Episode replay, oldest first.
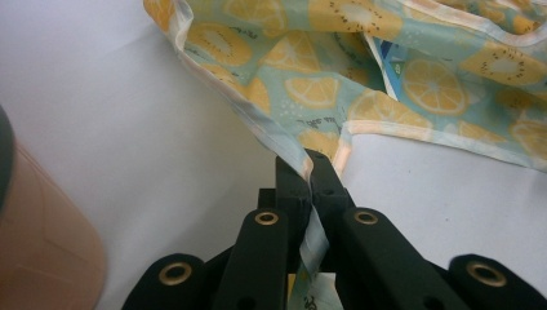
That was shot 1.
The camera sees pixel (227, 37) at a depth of 168 mm.
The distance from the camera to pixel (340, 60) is 183 mm.
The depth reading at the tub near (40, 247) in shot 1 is 67 mm.
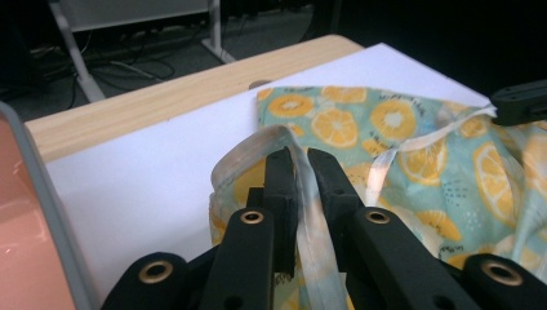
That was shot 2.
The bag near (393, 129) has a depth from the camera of 275 mm.
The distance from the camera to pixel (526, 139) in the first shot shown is 171 mm.
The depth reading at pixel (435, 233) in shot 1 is 134 mm.
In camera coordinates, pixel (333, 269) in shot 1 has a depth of 74 mm.
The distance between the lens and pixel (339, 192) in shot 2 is 80 mm.
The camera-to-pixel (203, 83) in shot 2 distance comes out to 384 mm.
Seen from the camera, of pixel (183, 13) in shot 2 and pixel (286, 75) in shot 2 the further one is pixel (183, 13) in shot 2.
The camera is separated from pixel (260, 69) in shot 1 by 164 mm.
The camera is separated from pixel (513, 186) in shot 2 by 210 mm.
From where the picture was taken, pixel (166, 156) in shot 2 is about 261 mm away.
